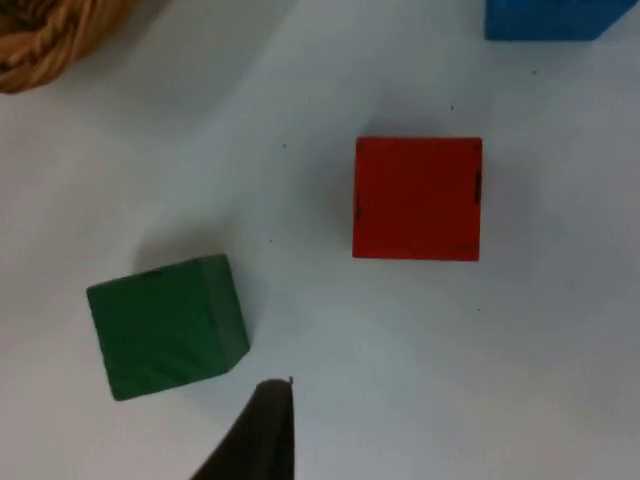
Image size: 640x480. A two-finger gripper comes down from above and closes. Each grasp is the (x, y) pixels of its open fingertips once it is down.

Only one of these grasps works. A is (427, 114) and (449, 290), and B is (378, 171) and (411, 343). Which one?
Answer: A

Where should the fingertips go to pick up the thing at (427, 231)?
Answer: [[329, 202], [491, 203]]

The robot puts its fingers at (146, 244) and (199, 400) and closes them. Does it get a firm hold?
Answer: Yes

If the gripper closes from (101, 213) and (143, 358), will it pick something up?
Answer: No

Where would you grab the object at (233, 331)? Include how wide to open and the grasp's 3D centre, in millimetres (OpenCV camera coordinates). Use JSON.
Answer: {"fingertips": [[134, 236], [219, 407]], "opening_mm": 87, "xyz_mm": [-65, 29, 278]}

